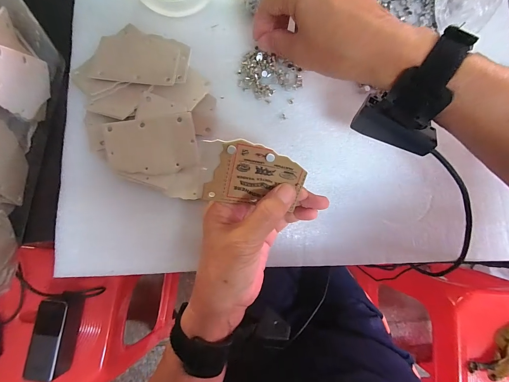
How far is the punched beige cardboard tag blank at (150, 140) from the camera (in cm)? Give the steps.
Endpoints: (105, 152), (196, 139)
Physical size: about 9.0 cm
Size in the image = sqrt((196 - 105)^2 + (152 - 139)^2) = 92 px
Focal length: about 260 px
Depth = focal length * physical size / size in the image = 260 * 9.0 / 92 = 25.4 cm
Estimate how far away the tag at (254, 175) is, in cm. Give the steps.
Endpoints: (213, 172), (307, 174)
Physical size: about 7.7 cm
Size in the image = sqrt((307 - 213)^2 + (174 - 172)^2) = 94 px
Depth = focal length * physical size / size in the image = 260 * 7.7 / 94 = 21.3 cm
